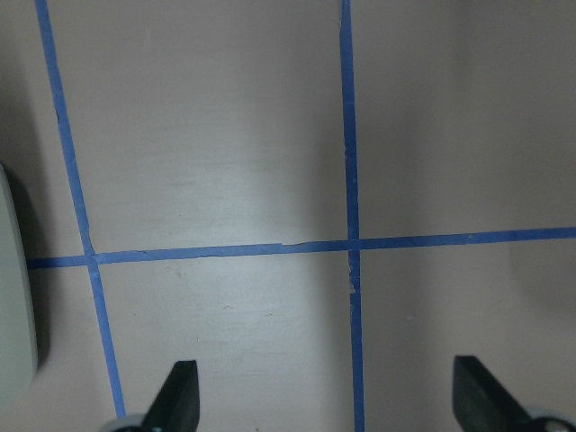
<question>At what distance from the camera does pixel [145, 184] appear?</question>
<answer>0.366m</answer>
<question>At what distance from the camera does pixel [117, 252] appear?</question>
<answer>0.382m</answer>
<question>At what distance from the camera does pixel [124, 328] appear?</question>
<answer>0.401m</answer>
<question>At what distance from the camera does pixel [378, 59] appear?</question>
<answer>0.334m</answer>
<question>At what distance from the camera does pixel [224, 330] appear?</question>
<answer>0.397m</answer>
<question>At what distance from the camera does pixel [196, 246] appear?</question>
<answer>0.378m</answer>
